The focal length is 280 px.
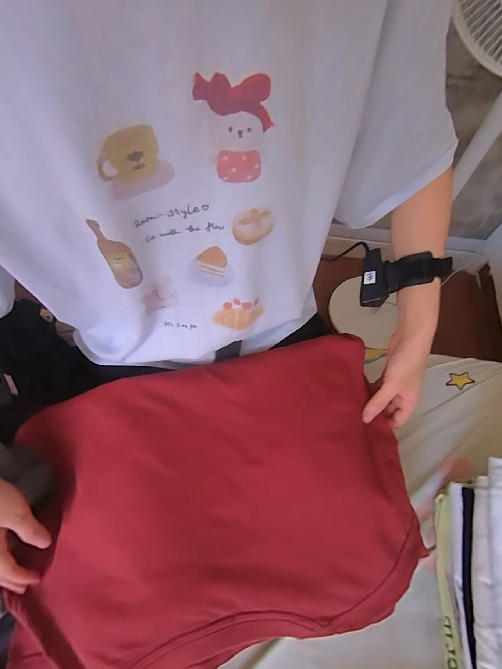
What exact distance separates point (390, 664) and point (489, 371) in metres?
0.448

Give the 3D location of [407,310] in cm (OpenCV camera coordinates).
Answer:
(19.3, -2.7, 34.8)

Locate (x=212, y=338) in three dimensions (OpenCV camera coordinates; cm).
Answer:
(-4.1, 0.8, 31.0)

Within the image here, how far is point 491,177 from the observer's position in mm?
866

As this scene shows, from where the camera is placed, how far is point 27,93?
0.149m

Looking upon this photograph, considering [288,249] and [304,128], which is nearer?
[304,128]

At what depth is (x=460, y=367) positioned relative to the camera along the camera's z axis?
477 mm

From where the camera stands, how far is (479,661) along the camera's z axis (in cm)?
25.7

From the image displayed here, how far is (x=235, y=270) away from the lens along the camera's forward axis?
25.4 centimetres

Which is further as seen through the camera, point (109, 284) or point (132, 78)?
point (109, 284)

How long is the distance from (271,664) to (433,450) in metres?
0.356

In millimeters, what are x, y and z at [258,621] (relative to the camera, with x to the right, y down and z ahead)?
(8, 290, 261)

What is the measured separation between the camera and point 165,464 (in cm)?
31.4

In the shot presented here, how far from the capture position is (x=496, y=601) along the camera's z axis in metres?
0.263

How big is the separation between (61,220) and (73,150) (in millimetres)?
57

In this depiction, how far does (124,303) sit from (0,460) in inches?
11.18

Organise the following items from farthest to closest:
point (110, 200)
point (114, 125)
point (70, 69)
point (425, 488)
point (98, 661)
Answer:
1. point (425, 488)
2. point (98, 661)
3. point (110, 200)
4. point (114, 125)
5. point (70, 69)

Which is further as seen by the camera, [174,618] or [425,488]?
[425,488]

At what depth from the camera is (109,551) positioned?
0.289 metres

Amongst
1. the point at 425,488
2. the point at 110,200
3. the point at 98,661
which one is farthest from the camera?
the point at 425,488

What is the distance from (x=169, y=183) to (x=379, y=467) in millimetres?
343

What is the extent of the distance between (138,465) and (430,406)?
0.447m

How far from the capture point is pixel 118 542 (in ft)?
0.951
